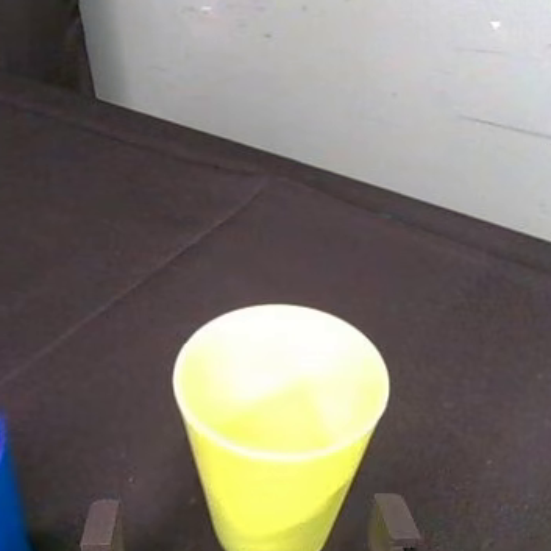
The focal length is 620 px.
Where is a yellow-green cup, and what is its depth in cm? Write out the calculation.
Location: (280, 384)
Opposite edges: (215, 531), (313, 309)
Apparent size = √((313 - 215)² + (531 - 309)²) = 243 px
Real size ≈ 8.5 cm
Distance from the camera = focal length × real size / apparent size = 620 × 8.5 / 243 = 21.7 cm
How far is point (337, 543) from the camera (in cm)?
23.0
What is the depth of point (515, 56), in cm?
56.1
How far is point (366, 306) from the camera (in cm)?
33.2
